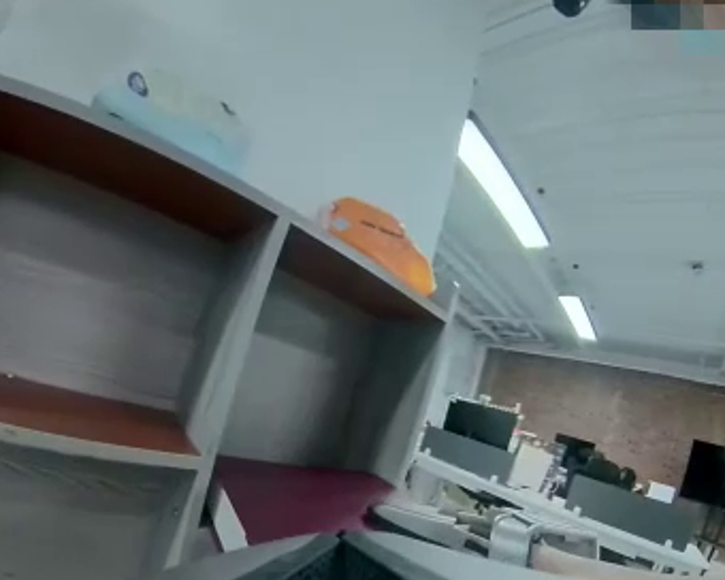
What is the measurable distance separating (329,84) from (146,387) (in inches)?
18.82

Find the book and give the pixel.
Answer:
(299, 500)

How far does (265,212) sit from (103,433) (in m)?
0.219

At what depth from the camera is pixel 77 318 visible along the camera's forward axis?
0.251m

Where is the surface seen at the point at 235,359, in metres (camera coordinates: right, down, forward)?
(-0.100, 0.052, 0.237)

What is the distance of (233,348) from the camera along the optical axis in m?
0.238

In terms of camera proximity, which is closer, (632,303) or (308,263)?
(308,263)

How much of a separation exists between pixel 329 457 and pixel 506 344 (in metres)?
5.381

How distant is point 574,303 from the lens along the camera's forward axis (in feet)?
9.949

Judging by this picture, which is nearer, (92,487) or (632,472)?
(92,487)

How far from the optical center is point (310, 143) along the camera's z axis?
438mm

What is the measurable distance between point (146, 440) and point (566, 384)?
17.367ft

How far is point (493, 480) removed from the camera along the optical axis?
6.521 ft

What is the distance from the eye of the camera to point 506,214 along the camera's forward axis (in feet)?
6.903

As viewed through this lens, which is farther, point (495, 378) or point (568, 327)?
point (495, 378)

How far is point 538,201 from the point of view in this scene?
8.230ft

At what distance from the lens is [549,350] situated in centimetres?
458.2

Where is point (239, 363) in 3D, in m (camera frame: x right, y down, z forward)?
(-0.097, 0.056, 0.238)
